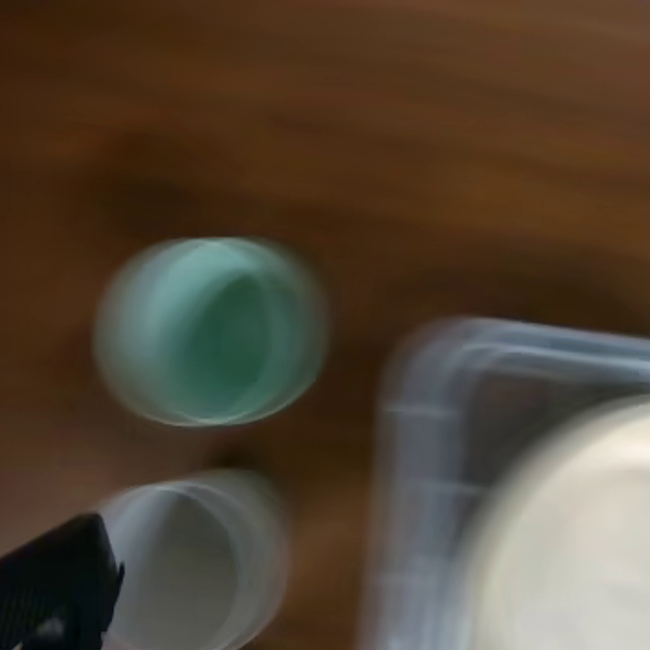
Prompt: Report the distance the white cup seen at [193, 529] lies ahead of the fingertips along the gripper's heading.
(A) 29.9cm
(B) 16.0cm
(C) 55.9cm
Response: (B)

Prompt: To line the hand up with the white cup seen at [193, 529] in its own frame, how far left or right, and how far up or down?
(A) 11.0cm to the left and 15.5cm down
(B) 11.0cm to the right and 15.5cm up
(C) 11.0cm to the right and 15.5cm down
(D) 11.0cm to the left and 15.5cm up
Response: (A)

